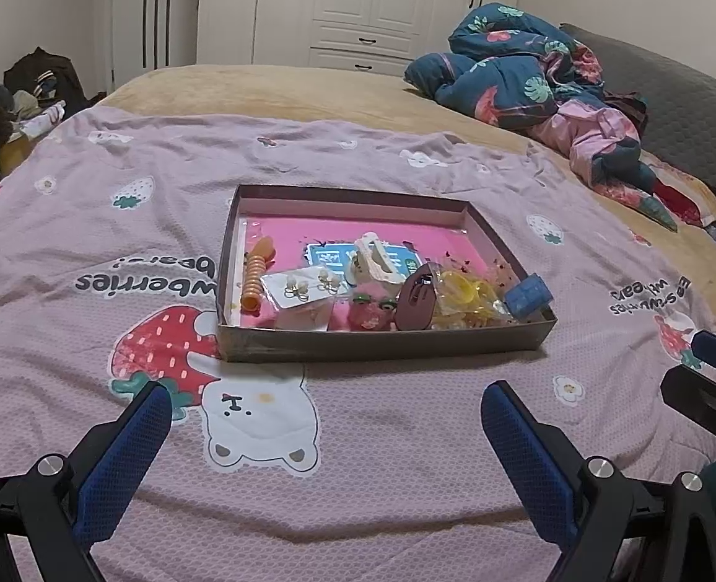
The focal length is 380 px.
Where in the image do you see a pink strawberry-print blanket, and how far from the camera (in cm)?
(77, 235), 33.3 cm

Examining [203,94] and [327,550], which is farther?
[203,94]

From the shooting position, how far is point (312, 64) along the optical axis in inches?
92.46

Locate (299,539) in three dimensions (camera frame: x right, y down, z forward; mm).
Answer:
(-30, 141, 182)

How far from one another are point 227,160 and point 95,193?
204 mm

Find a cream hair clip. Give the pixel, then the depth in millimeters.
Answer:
(375, 258), 369 millimeters

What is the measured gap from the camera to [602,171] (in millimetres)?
838

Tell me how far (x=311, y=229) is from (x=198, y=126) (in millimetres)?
398

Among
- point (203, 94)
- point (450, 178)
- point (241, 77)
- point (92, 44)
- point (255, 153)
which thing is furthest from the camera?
point (92, 44)

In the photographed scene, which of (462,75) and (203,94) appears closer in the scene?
(203,94)

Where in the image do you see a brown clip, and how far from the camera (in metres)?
[418, 297], 0.321 metres

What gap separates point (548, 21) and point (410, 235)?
109.65 inches

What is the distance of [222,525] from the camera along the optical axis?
0.578 ft

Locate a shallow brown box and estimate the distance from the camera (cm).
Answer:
(375, 344), 28.8 cm

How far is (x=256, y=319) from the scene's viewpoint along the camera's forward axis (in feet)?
1.029

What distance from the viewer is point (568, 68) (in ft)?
3.545

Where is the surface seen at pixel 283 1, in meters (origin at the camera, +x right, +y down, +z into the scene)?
(-0.456, -1.946, 1.992)

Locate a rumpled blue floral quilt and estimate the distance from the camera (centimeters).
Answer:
(529, 67), 107.2 centimeters

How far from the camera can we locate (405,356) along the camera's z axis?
0.999 ft

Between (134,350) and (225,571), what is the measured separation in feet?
0.586

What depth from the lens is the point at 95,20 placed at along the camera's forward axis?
1962 millimetres

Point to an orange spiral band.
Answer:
(255,279)

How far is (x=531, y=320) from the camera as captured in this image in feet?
1.141
